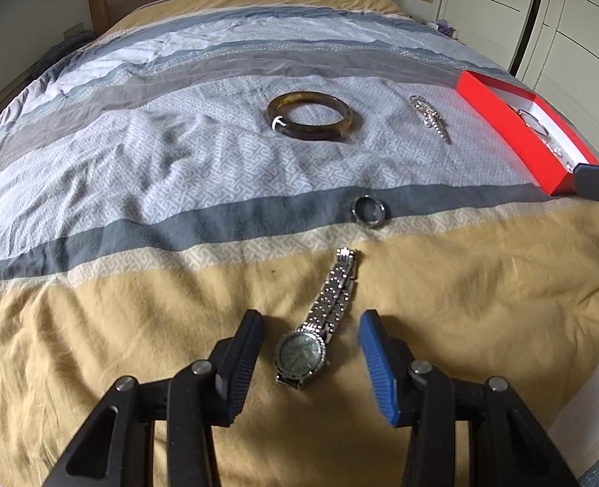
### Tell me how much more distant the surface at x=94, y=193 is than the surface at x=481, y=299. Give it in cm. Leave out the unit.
3.3

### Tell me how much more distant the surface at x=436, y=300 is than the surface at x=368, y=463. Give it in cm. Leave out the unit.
4.5

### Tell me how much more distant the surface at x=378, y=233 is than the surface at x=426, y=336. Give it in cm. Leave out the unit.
3.5

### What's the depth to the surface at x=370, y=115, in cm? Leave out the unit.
22.3

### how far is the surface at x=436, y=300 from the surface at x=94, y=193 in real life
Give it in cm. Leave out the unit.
23.7

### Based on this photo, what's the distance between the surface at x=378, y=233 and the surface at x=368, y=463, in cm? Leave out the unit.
11.9

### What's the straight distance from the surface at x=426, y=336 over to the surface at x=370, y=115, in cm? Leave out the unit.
19.7

